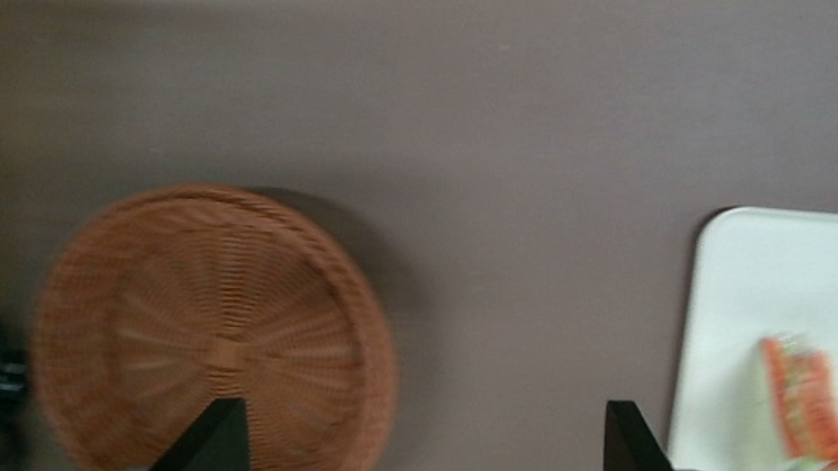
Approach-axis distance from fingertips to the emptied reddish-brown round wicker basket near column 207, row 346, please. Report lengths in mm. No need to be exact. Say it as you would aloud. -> three hundred thirty-three millimetres
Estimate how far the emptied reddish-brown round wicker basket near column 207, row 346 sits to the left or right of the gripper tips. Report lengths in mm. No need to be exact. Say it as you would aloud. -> left two hundred thirteen millimetres
